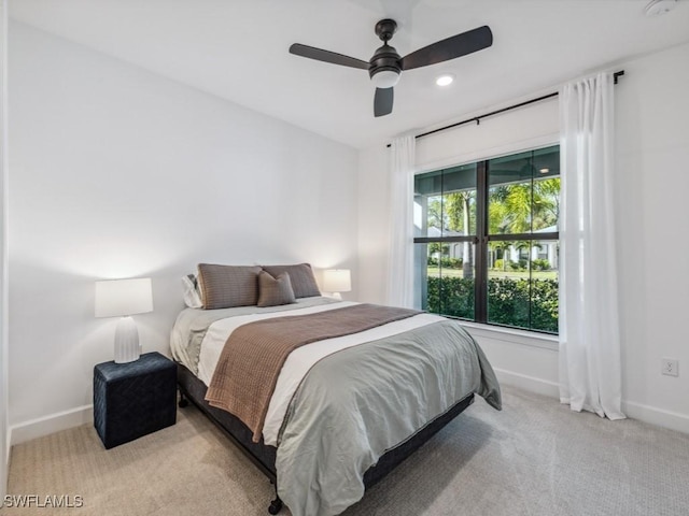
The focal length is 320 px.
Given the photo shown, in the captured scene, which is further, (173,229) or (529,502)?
(173,229)

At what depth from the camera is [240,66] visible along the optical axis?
8.20 feet

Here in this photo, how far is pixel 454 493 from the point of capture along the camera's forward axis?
1598 mm

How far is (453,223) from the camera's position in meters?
3.61

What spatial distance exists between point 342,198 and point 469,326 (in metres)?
2.23

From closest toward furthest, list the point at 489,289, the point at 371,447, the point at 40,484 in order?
the point at 371,447 → the point at 40,484 → the point at 489,289

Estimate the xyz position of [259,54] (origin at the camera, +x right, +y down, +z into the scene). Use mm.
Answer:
(-626, -1512, 2346)

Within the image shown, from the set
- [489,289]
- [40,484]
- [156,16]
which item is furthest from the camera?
[489,289]

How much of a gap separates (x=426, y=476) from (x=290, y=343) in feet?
3.46

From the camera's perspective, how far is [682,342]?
2.22 meters

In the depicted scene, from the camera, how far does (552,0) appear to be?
1837 mm

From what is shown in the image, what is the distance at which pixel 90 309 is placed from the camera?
2.29m

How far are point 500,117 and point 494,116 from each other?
53 mm

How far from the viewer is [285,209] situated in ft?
11.7

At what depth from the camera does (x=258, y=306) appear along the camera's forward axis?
270 cm

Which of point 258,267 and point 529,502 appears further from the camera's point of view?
point 258,267

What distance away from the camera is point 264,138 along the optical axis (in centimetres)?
336

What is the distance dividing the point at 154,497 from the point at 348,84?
3079mm

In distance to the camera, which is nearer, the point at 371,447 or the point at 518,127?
the point at 371,447

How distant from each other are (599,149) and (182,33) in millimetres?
3169

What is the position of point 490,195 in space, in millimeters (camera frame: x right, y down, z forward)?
(1526, -659, 3311)

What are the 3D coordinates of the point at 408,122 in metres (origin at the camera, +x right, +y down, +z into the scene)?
(0.71, -1.50, 3.49)

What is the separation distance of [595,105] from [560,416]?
2.41 meters
